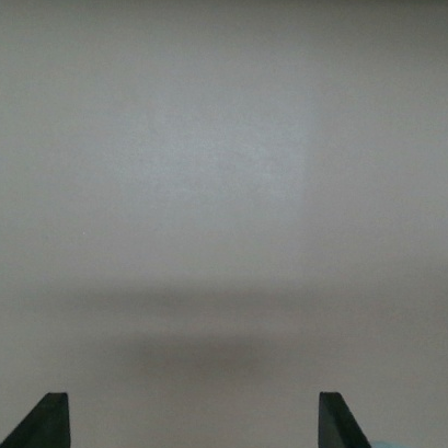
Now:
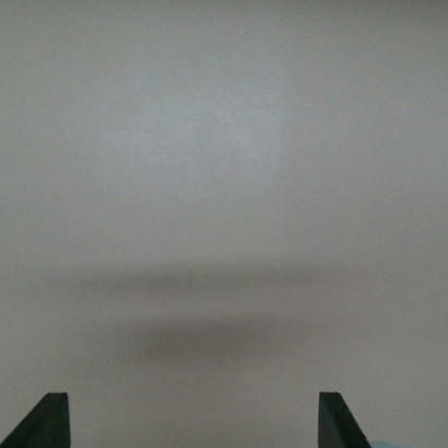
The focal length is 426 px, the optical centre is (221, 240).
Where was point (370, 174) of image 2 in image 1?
[393, 216]
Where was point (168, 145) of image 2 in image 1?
[190, 178]
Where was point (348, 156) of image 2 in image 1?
[371, 196]
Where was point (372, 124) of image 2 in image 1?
[396, 165]
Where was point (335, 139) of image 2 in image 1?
[359, 179]
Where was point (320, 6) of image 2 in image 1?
[347, 48]
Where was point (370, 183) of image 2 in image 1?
[393, 224]
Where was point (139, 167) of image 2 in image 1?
[160, 199]
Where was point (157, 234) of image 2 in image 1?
[175, 268]
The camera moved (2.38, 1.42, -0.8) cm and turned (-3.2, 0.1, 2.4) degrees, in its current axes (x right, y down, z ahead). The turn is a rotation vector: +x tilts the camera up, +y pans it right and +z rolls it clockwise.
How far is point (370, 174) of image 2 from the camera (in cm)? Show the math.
Match in image 1: (393, 216)
Lens distortion: small
Without the rotation = (393, 216) rotated by (3.2, -0.1, -2.4) degrees = (391, 185)
Disparity in x = 391 − 370 = 21 px
Pixels from centre = 391 − 221 = 170 px
Depth = (focal length × move right − pixels from centre × move ahead) ÷ disparity = (426 × 2.38 − 170 × (-0.8)) ÷ 21 = (1013.88 − (-136)) ÷ 21 = 1149.88 ÷ 21 = 54.8 cm
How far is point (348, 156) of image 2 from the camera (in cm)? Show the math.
Match in image 1: (371, 196)
Lens distortion: small
Without the rotation = (371, 196) rotated by (3.2, -0.1, -2.4) degrees = (369, 166)
Disparity in x = 369 − 348 = 21 px
Pixels from centre = 369 − 221 = 148 px
Depth = (focal length × move right − pixels from centre × move ahead) ÷ disparity = (426 × 2.38 − 148 × (-0.8)) ÷ 21 = (1013.88 − (-118.4)) ÷ 21 = 1132.28 ÷ 21 = 53.9 cm
